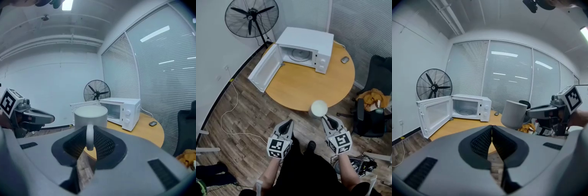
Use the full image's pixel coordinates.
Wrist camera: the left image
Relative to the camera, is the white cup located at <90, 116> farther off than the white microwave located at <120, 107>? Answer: No.
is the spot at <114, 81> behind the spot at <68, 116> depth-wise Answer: No.
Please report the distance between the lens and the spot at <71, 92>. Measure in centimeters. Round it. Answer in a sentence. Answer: From where the picture was taken, the spot at <71, 92> is about 169 centimeters away.
